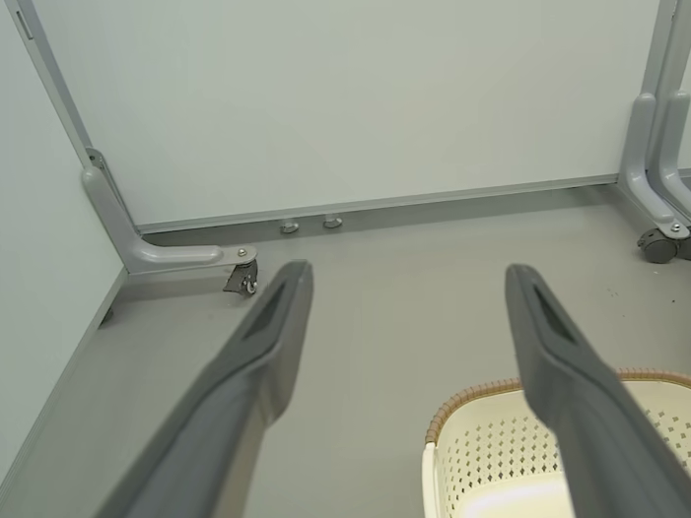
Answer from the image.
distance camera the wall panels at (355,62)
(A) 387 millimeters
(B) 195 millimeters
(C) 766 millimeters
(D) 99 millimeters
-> (C)
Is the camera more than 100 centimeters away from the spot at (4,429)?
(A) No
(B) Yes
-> (A)
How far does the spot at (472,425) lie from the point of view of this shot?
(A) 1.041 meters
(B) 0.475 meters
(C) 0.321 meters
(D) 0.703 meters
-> (B)
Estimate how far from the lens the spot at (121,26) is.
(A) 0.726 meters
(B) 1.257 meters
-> (A)
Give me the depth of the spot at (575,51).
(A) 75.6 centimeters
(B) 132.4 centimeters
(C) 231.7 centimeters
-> (A)
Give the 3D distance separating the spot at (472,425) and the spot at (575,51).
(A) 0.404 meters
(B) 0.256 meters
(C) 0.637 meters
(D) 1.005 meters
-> (C)
